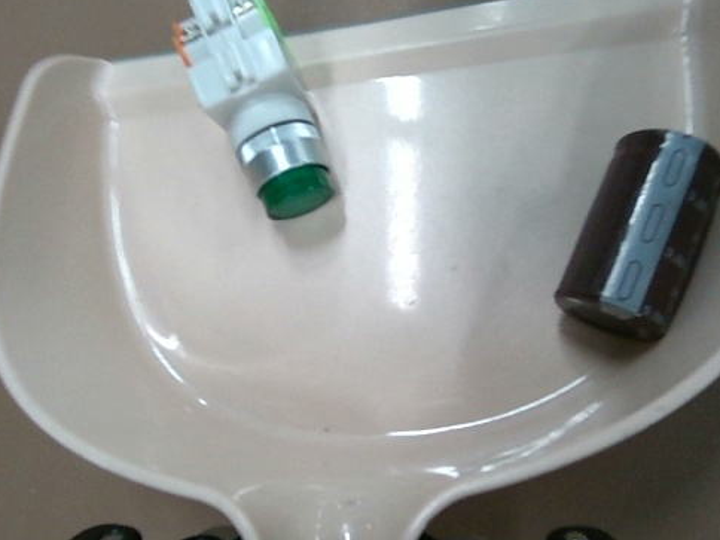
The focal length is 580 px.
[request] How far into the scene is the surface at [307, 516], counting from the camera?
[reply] Approximately 128 millimeters
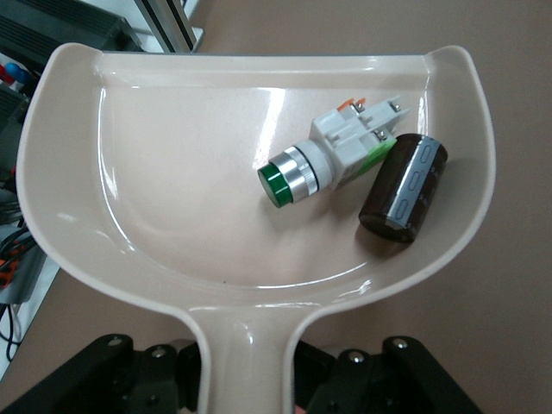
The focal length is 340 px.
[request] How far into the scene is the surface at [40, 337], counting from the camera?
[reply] Approximately 409 millimeters
